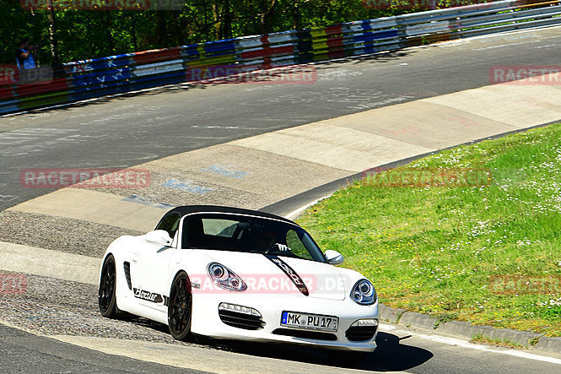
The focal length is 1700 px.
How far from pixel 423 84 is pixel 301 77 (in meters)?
5.33

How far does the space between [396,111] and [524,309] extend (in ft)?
86.9

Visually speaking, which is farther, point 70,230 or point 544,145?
point 544,145

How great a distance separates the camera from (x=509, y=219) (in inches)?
1002

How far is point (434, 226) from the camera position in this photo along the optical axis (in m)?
26.9

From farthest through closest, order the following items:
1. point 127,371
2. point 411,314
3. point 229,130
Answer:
point 229,130 → point 411,314 → point 127,371

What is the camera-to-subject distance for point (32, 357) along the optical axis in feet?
42.7

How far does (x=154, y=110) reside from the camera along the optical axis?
152 feet

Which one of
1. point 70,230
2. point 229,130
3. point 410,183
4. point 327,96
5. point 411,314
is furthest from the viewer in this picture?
point 327,96

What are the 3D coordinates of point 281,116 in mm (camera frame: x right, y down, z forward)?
(22, -1835, 44452)

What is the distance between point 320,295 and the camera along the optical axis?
15.9 m

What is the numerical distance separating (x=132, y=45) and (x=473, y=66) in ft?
78.1

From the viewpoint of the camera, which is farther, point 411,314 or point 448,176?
point 448,176

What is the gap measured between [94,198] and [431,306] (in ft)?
41.3

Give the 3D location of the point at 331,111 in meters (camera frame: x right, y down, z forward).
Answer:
(1.36, -2.04, 45.49)

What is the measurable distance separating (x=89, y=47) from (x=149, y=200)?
140 ft

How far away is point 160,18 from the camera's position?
2912 inches

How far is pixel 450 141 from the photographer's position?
40.8 metres

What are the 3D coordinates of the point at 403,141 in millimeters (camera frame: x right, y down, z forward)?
(2969, -1098, 40903)

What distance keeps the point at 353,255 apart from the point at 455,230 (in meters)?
1.65

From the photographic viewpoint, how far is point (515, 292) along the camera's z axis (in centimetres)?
1998

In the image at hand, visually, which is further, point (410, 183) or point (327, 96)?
point (327, 96)

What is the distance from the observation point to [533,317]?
18.4 m
